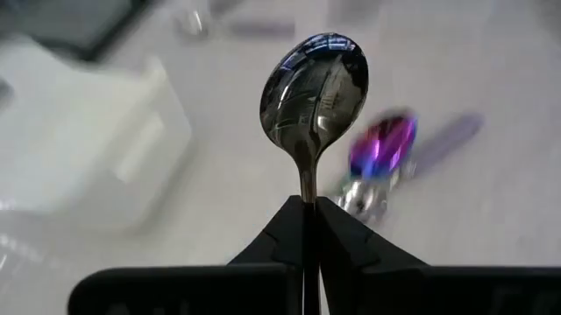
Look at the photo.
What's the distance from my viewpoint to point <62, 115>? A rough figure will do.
about 0.29 metres
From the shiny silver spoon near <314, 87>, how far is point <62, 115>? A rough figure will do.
about 0.30 metres
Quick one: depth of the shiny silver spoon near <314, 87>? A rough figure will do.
about 0.09 metres
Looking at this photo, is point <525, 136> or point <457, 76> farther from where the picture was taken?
point <457, 76>
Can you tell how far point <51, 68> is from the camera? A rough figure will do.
about 0.28 metres
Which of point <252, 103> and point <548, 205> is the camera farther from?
point <252, 103>
